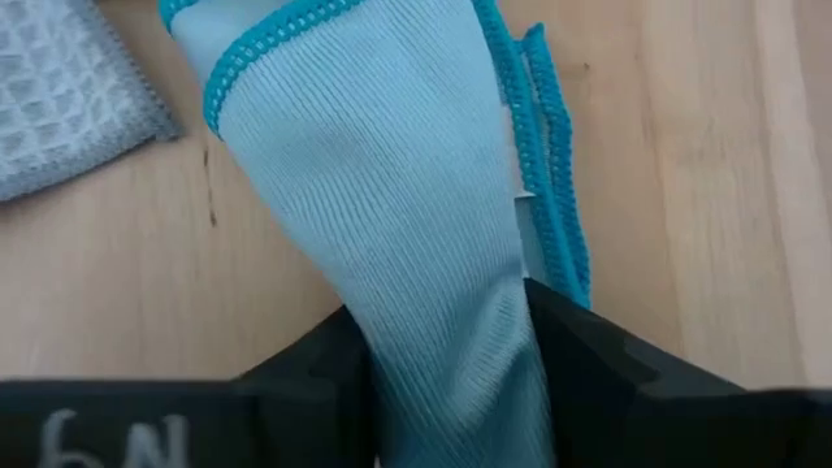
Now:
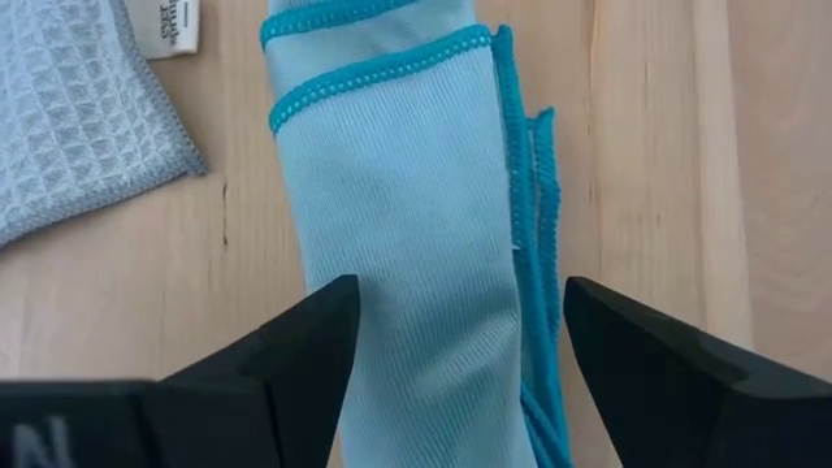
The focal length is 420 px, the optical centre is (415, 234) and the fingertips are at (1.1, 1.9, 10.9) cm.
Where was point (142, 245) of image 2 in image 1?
[104, 233]
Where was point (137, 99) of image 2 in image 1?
[79, 45]
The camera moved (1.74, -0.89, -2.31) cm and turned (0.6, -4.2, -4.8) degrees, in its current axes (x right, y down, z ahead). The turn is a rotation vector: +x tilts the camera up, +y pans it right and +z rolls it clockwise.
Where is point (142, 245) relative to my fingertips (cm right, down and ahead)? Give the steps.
In image 1: (104, 233)
Lens distortion: small
Corrected for the turn = (104, 233) rotated by (-0.6, 4.2, 4.8) degrees = (150, 214)
Disparity in y = 214 - 245 = -31 px
Pixels from centre = 214 - 234 = -20 px
Depth = (focal length × move down - pixels from centre × move ahead) / disparity = (420 × (-0.89) - (-20) × (-2.31)) / (-31) = (-373.8 - 46.2) / (-31) = -420 / (-31) = 13.5 cm
Right of the camera = (x - centre x) × depth / focal length = (142 - 415) × 13.5 / 420 = -8.8 cm
Down from the camera = (y - centre y) × depth / focal length = (245 - 234) × 13.5 / 420 = 0.4 cm
From the fingertips = (right, down, depth) - fingertips = (-8.8, 0.4, 13.5) - (1.1, 1.9, 10.9) = (-9.9, -1.5, 2.6) cm
Between the fingers? no
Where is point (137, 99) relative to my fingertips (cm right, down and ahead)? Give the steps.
In image 1: (79, 45)
Lens distortion: small
Corrected for the turn = (79, 45) rotated by (-0.6, 4.2, 4.8) degrees = (144, 35)
Disparity in y = 35 - 99 = -64 px
Pixels from centre = 35 - 234 = -199 px
Depth = (focal length × move down - pixels from centre × move ahead) / disparity = (420 × (-0.89) - (-199) × (-2.31)) / (-64) = (-373.8 - 459.69) / (-64) = -833.49 / (-64) = 13.0 cm
Right of the camera = (x - centre x) × depth / focal length = (137 - 415) × 13.0 / 420 = -8.6 cm
Down from the camera = (y - centre y) × depth / focal length = (99 - 234) × 13.0 / 420 = -4.2 cm
From the fingertips = (right, down, depth) - fingertips = (-8.6, -4.2, 13.0) - (1.1, 1.9, 10.9) = (-9.7, -6.1, 2.1) cm
Between the fingers? no
